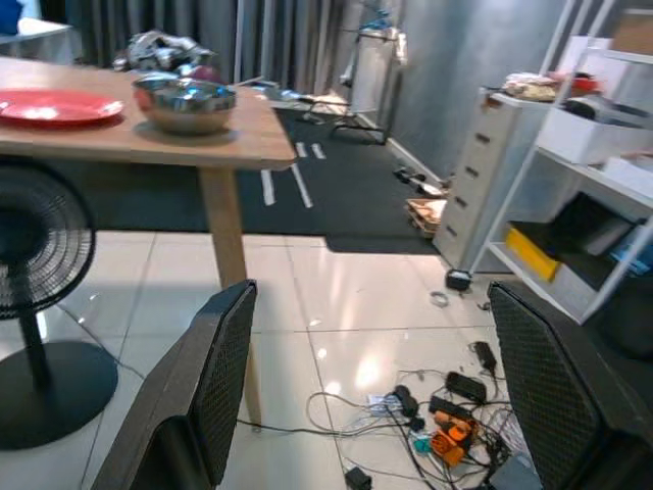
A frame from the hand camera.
1. Hey, which is nearer the camera, the point at [467, 350] or the point at [201, 386]?
The point at [201, 386].
2. How far is the point at [467, 350] to the point at [64, 320]? Measure in feet. A rough figure will do.
4 feet.
3. hey which is further back, the point at [64, 320] or the point at [76, 280]
The point at [64, 320].
4. Tell me the distance between the camera and the point at [359, 439]. Measure in feet. A rough figure will do.
4 feet.
5. Distance of the point at [438, 361] from the lens? Measure in feet. A rough figure will do.
4 feet.
